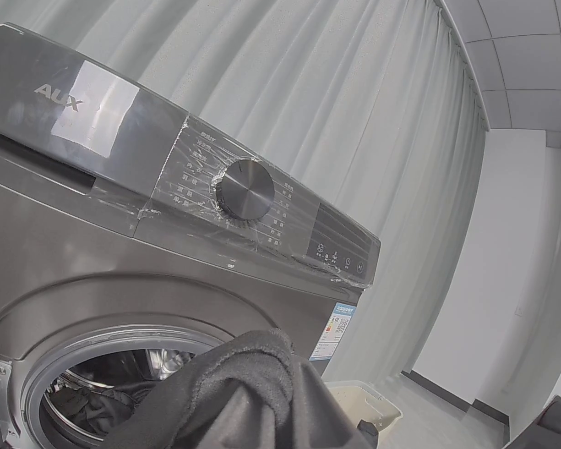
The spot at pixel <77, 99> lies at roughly 14.1 centimetres from the camera.
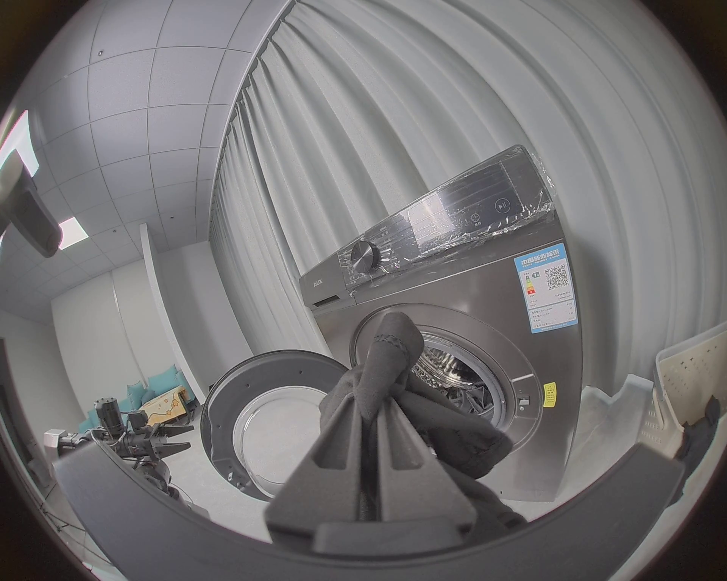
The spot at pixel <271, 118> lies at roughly 104.2 centimetres from the camera.
